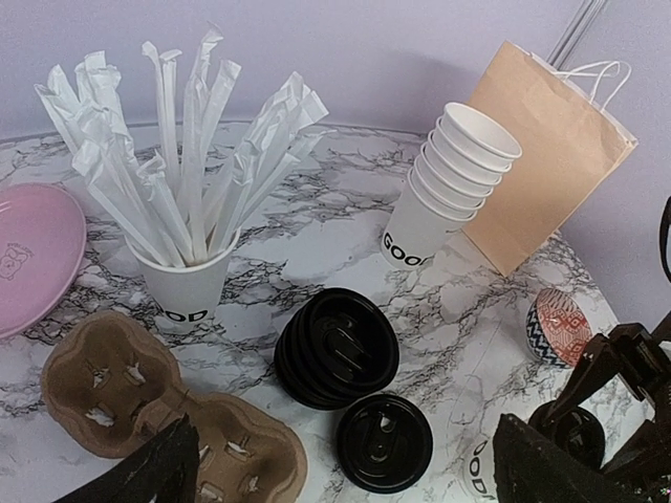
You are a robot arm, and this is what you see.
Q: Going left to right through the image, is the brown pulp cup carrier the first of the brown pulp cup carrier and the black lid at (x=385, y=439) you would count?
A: Yes
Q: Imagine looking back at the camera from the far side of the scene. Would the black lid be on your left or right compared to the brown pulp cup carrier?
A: Left
